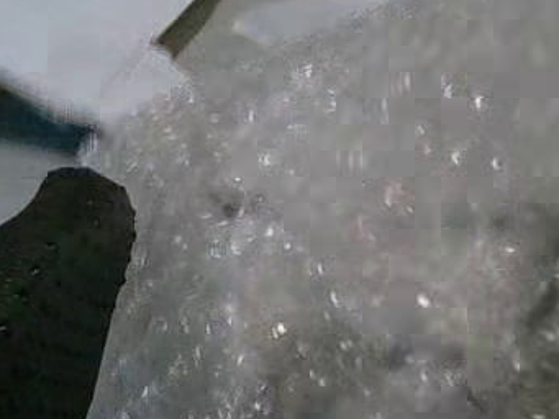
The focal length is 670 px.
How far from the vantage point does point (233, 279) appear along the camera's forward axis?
0.11m

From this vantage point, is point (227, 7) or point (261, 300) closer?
point (261, 300)

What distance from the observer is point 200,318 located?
0.11 m

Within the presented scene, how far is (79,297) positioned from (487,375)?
0.05m

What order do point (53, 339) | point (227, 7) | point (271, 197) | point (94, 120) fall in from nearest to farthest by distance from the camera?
point (53, 339) → point (271, 197) → point (94, 120) → point (227, 7)

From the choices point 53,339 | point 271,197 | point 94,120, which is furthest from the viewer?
point 94,120

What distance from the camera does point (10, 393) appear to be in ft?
0.23

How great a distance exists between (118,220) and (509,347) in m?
0.06

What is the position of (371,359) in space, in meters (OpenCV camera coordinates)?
(0.013, 0.021, 0.097)

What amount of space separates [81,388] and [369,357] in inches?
1.54

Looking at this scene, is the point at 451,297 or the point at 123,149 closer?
the point at 451,297

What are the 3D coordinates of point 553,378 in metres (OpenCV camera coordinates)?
(0.036, 0.022, 0.088)

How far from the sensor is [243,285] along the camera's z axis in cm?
10.5

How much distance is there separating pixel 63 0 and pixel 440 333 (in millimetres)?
153

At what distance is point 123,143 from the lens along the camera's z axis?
0.469 feet

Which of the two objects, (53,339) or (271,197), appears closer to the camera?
(53,339)

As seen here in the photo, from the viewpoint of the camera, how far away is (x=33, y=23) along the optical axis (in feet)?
0.60

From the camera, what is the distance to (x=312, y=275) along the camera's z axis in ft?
0.34

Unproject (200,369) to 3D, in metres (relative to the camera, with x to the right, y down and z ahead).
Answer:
(-0.012, 0.024, 0.102)

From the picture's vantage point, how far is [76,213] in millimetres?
85

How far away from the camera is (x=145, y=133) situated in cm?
13.8

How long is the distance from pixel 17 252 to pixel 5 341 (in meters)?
0.01

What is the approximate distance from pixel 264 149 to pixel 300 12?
0.15 metres
